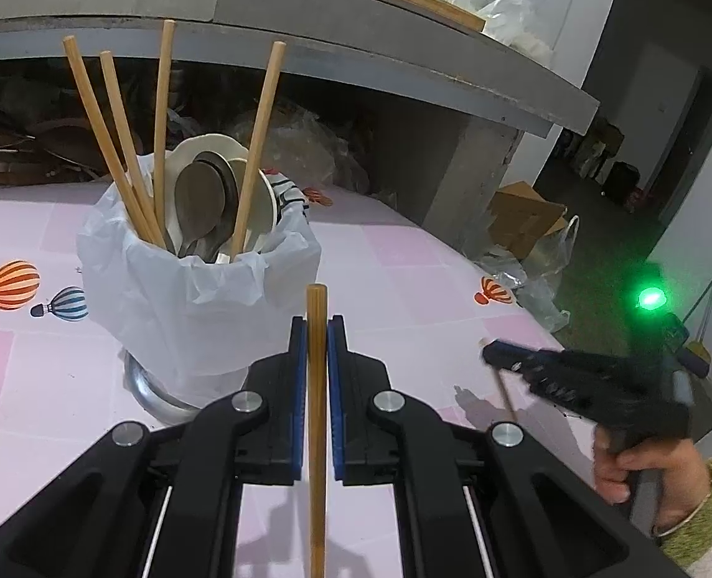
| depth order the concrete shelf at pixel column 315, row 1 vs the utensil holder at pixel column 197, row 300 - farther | The concrete shelf |
